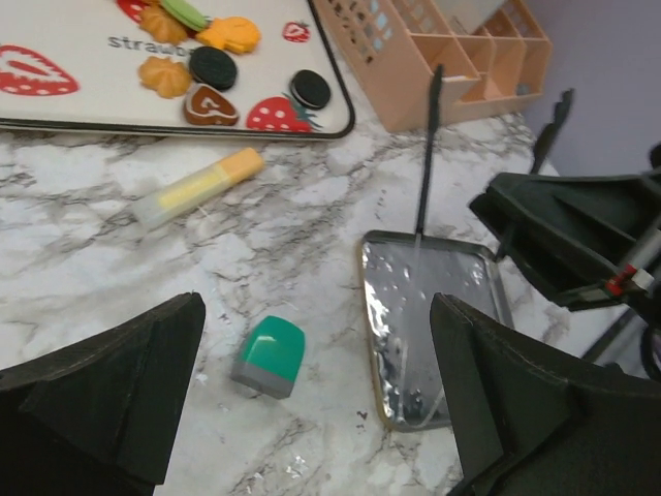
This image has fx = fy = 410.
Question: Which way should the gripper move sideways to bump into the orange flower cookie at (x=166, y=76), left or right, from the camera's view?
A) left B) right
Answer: A

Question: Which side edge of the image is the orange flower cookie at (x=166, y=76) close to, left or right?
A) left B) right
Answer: A

